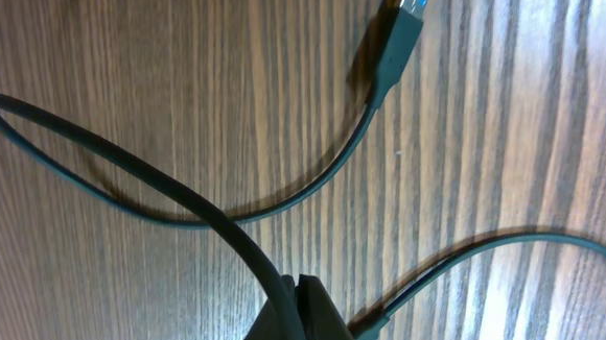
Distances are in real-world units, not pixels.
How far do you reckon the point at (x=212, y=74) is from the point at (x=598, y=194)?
That's roughly 17.6 cm.
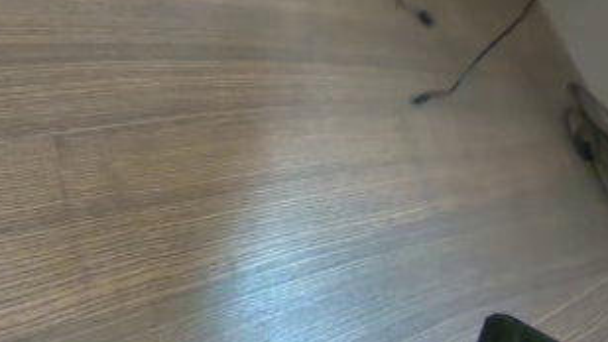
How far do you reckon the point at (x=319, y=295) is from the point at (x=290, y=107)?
That's roughly 14.9 cm.
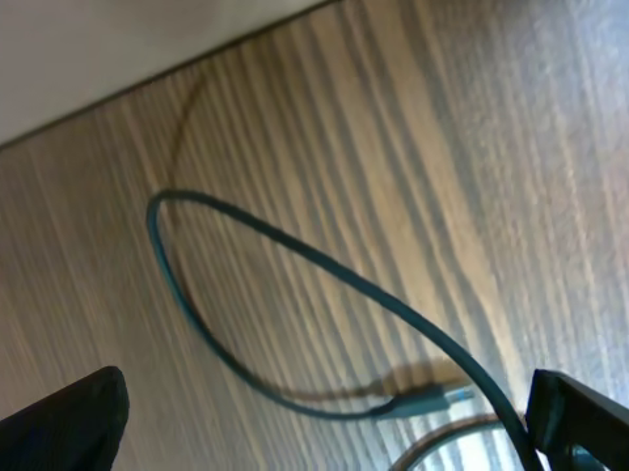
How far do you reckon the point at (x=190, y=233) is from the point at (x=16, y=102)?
That's roughly 9.9 cm.
